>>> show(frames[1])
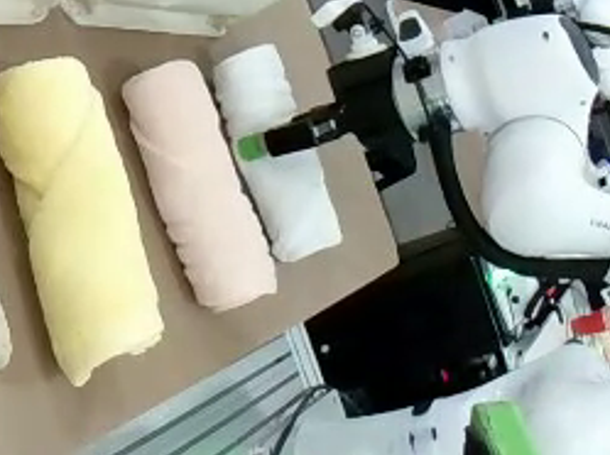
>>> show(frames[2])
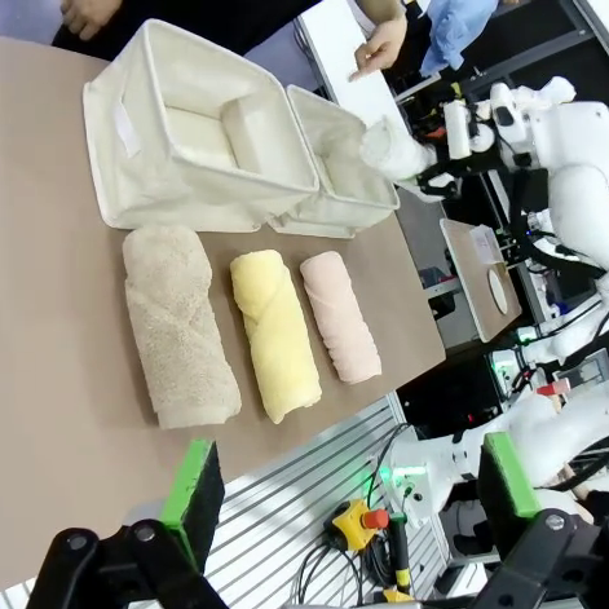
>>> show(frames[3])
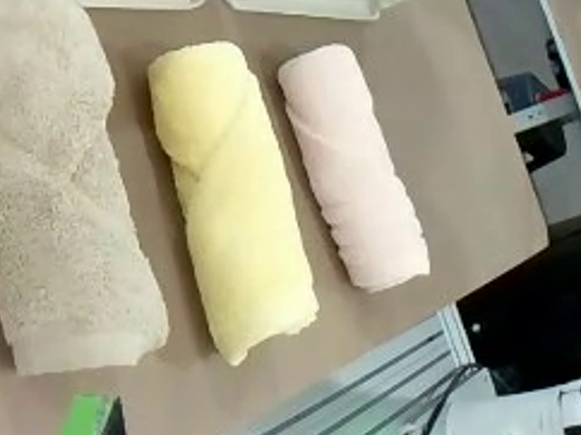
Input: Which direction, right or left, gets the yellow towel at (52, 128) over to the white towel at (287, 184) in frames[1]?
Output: right
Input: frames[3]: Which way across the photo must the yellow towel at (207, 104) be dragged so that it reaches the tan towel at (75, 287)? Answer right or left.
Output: left
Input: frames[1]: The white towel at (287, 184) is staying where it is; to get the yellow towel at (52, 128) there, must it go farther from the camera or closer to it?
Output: farther
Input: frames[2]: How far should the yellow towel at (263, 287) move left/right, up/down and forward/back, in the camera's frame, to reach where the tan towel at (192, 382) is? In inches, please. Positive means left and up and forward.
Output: [1.6, -3.9, -6.4]
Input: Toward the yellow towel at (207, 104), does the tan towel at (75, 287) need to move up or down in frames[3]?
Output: up
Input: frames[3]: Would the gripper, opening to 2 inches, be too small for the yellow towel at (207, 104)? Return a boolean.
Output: True
